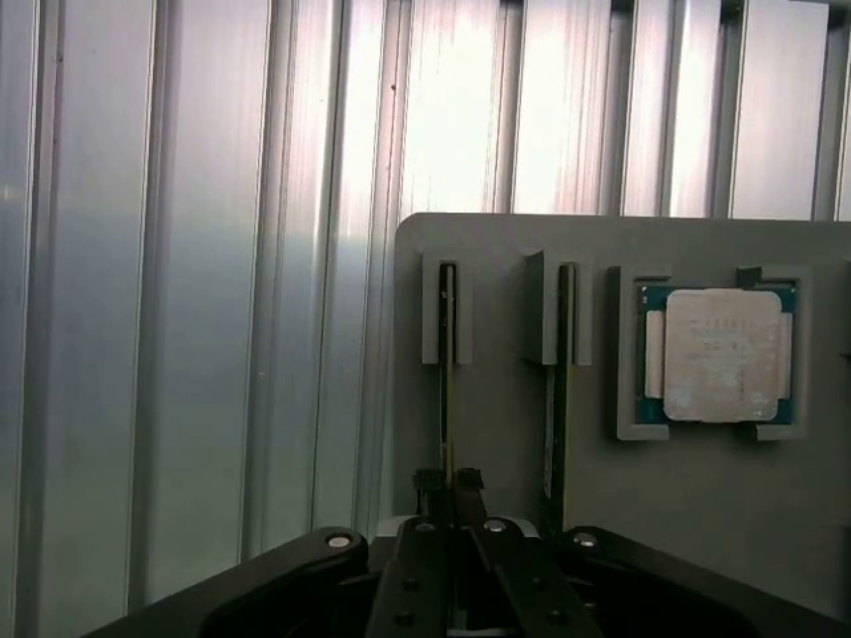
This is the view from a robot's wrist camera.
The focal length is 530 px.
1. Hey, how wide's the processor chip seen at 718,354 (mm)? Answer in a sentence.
In reality, the processor chip seen at 718,354 is 41 millimeters wide.
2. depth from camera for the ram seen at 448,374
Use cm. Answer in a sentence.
In this image, the depth of the ram seen at 448,374 is roughly 15.7 centimeters.
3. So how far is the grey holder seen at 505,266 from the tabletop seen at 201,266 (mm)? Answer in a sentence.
The 3D distance between the grey holder seen at 505,266 and the tabletop seen at 201,266 comes to 106 millimeters.
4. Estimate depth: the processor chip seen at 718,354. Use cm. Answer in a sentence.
The range from the camera to the processor chip seen at 718,354 is 16.8 centimeters.
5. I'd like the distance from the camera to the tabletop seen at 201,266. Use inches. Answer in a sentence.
In this image, the depth of the tabletop seen at 201,266 is roughly 7.2 inches.
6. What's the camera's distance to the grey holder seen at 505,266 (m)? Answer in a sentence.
From where the picture was taken, the grey holder seen at 505,266 is about 0.178 meters away.
